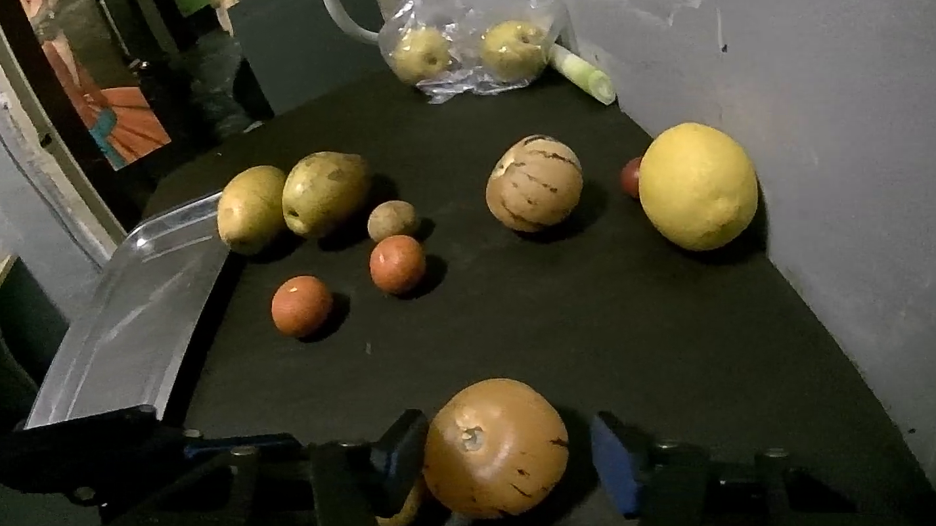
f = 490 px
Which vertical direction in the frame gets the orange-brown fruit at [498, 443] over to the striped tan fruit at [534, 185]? Up
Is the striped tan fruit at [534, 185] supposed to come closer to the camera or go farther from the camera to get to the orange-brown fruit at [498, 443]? Closer
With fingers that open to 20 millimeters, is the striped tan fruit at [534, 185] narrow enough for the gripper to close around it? No
